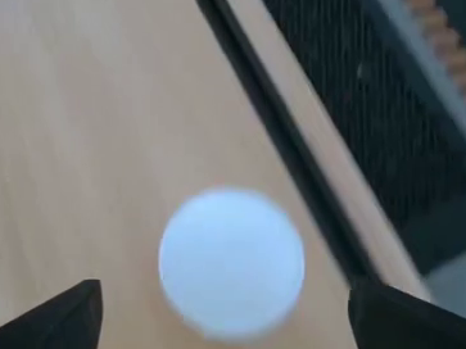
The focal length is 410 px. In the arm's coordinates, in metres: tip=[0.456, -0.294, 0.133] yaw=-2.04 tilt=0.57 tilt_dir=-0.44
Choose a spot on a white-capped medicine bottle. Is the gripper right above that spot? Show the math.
White-capped medicine bottle: pixel (231, 261)
Spot straight below the gripper: (224, 297)
Offset right in the image ≈ 0.002 m
Offset up in the image ≈ 0.010 m
Image right, in the arm's axes = (cos(yaw), sin(yaw)) = (cos(-2.04), sin(-2.04)) = (-0.452, -0.892)
Image up, in the arm's axes = (-sin(yaw), cos(yaw)) = (0.892, -0.452)
Move = offset right × image right + offset up × image up = 0.002 × (-0.452, -0.892) + 0.010 × (0.892, -0.452) = (0.008, -0.006) m
Goal = tip + move = (0.456, -0.294) + (0.008, -0.006) = (0.464, -0.300) m
Distance to move = √(0.008² + (-0.006)²) = 0.010 m
Lined up (within 0.02 m)? 0.010 < 0.02, so yes
